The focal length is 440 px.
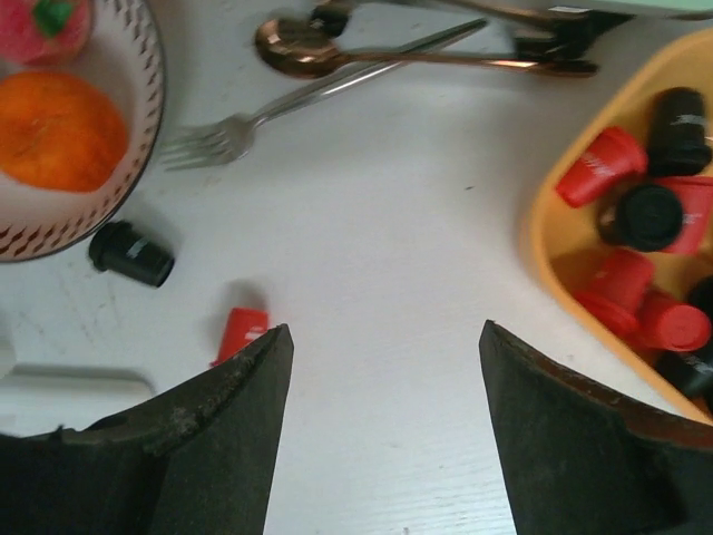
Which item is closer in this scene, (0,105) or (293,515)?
(0,105)

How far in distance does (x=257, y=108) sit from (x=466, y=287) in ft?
0.575

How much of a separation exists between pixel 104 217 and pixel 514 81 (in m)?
0.261

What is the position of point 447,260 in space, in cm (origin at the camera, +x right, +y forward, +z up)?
(5.6, 27.5, 0.6)

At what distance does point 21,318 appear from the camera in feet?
0.973

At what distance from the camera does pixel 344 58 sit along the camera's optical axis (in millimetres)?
273

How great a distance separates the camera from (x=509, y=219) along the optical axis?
272 mm

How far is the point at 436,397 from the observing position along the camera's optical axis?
27.6 centimetres

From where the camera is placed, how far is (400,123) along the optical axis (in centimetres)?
27.6

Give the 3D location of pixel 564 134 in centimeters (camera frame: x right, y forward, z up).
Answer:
(12.9, 26.9, 8.4)

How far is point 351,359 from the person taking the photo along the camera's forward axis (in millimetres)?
280

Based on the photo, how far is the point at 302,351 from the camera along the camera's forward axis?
11.13 inches

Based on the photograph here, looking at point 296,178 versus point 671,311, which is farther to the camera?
point 296,178

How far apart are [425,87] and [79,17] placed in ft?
0.696

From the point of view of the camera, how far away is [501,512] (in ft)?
0.899

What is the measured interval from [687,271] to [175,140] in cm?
33.1

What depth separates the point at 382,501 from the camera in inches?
11.01

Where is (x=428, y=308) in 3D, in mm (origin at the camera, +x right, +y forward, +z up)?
(45, 276, -24)

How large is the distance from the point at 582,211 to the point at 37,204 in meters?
0.346

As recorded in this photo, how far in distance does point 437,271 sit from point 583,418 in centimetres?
19.9
